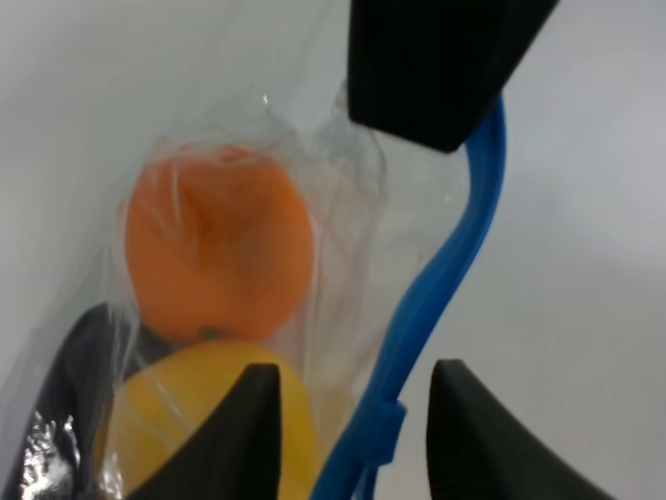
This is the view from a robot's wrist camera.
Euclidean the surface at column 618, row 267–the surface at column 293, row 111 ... 0.15 meters
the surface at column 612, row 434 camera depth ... 0.20 meters
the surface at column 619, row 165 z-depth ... 0.23 meters
